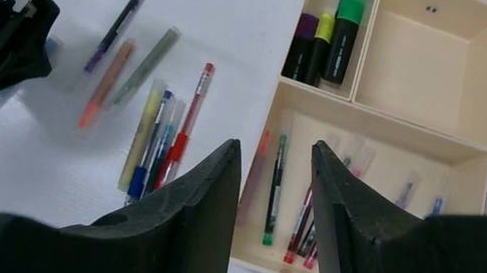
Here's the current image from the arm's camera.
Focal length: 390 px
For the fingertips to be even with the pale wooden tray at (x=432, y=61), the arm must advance 26.7 cm.
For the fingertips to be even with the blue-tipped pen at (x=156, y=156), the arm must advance 12.9 cm.
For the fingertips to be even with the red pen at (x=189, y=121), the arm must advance 16.6 cm.
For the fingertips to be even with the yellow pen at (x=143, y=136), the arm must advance 14.6 cm.
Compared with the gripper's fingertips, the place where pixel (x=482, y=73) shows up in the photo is higher.
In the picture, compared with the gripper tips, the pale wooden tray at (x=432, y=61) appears higher.
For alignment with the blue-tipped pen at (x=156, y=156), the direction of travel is left.
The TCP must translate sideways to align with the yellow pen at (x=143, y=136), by 14.5 cm left.
